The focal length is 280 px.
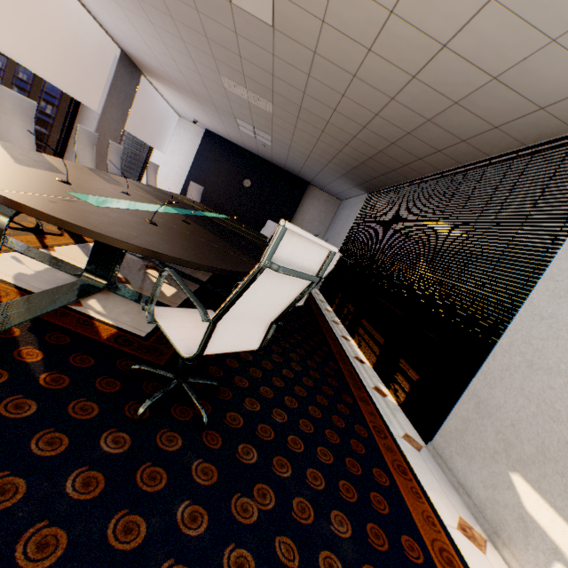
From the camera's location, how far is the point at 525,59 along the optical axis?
206 centimetres

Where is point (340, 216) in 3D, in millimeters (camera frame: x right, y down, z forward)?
(1936, -2333, 9758)

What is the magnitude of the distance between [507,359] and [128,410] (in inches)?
102

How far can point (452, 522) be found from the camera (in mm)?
1765

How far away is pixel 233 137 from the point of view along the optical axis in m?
8.97

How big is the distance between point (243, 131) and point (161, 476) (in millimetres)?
8271

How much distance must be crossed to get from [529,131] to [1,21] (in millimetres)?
83106

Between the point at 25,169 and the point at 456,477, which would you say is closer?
the point at 25,169

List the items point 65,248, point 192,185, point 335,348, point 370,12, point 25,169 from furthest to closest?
point 192,185 > point 335,348 > point 65,248 > point 370,12 > point 25,169

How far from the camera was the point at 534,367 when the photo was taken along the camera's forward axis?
1966mm

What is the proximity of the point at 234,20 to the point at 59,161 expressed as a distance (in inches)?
98.3

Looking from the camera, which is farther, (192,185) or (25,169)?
(192,185)

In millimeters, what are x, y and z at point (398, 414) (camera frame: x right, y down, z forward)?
(1154, 1316, 2875)

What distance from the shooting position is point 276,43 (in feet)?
10.7

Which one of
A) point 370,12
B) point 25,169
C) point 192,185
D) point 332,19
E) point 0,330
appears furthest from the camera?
point 192,185

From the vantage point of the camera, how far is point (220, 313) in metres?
1.20

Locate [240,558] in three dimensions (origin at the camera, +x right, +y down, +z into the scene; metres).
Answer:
(-0.16, 1.02, 1.05)

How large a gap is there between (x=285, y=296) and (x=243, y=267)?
84 cm

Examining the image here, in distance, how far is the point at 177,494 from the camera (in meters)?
1.16

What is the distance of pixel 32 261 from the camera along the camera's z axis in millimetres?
2361

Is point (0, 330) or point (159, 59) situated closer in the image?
point (0, 330)

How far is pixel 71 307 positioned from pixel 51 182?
0.85 metres

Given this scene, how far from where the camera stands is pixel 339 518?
4.61 ft
